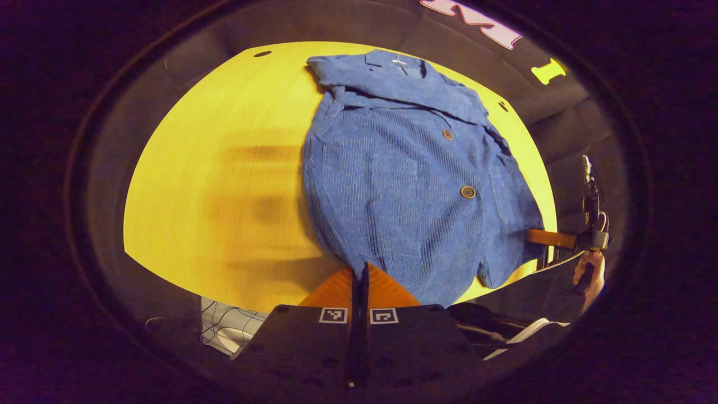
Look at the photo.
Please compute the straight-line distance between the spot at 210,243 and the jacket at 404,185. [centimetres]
24.9
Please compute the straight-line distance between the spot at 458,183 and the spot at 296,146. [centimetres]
22.2
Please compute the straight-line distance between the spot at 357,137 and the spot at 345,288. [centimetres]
19.8
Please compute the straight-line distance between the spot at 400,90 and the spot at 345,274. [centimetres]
31.2
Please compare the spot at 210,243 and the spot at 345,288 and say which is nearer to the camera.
spot at 345,288
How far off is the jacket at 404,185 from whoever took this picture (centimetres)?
21.0
